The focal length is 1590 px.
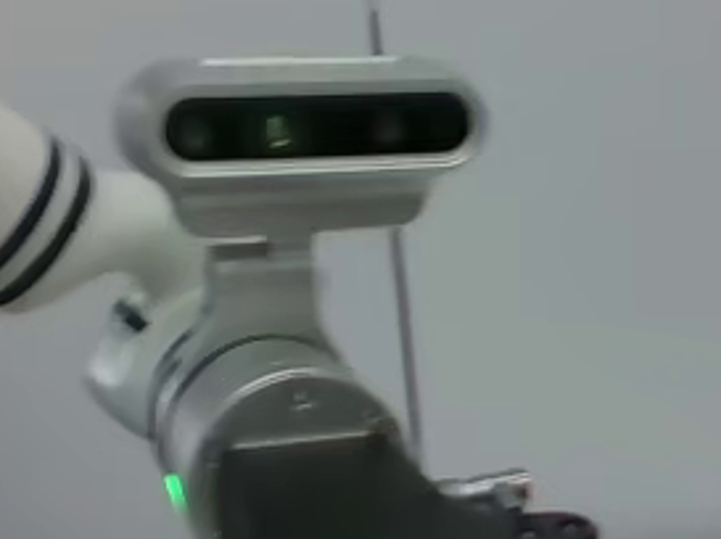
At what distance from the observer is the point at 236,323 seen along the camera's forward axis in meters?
0.451

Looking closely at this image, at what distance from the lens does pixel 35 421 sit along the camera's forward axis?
2.829 ft

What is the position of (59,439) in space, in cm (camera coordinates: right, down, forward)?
(-15.9, 9.0, 86.4)

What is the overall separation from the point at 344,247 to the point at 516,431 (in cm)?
14.0

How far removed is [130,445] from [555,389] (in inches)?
9.13

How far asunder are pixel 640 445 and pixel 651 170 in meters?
0.154

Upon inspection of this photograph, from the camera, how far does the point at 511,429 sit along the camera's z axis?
87.9cm

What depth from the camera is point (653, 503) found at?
887 millimetres

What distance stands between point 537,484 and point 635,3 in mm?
270

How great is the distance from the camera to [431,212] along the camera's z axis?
86.4 centimetres

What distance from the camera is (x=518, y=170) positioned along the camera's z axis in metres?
0.864

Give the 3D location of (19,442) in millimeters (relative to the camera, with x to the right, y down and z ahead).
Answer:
(-179, 91, 863)

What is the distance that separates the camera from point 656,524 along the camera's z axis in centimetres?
88.8

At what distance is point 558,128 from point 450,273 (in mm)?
99

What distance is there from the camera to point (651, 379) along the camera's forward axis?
0.881 m

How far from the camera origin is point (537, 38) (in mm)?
857

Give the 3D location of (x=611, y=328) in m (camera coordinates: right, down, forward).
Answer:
(0.139, 0.033, 0.877)

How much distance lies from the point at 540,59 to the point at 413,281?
13.8 cm
